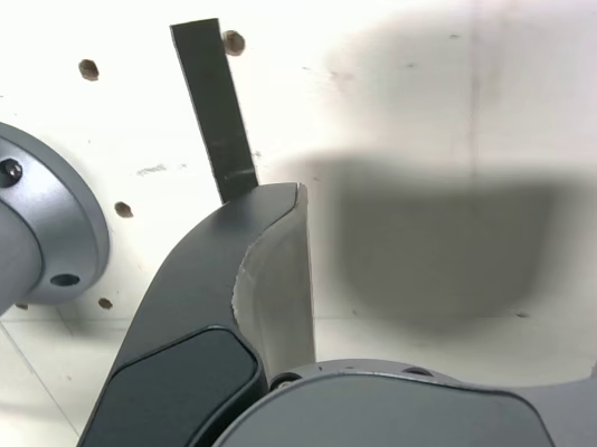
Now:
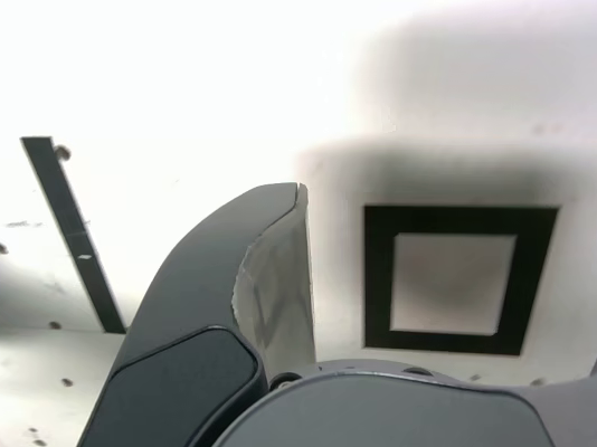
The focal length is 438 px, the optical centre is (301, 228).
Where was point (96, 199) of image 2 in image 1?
[276, 114]
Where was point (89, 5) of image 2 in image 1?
out of view
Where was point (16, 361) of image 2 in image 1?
hidden
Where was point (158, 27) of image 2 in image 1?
out of view
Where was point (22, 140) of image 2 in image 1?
[173, 29]
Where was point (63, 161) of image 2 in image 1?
[231, 57]
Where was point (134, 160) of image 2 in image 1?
[347, 40]
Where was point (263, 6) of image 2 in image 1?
out of view
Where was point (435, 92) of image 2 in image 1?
out of view
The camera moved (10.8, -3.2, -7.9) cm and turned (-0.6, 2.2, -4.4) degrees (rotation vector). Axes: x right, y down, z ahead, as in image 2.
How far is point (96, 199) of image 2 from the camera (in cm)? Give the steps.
In image 1: (276, 114)
Lens distortion: small
Corrected for the turn = (276, 114) rotated by (0.6, -2.2, 4.4) degrees = (268, 107)
Disparity in x = 268 − 96 = 172 px
Pixels from centre = 268 − 301 = -33 px
Depth = (focal length × move right − pixels from centre × move ahead) / disparity = (438 × 10.8 − (-33) × (-7.9)) / 172 = (4730.4 − 260.7) / 172 = 4469.7 / 172 = 26.0 cm
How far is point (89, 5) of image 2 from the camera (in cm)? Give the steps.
In image 1: out of view, so can't triangulate
Depth by eye ≈ 20.0 cm
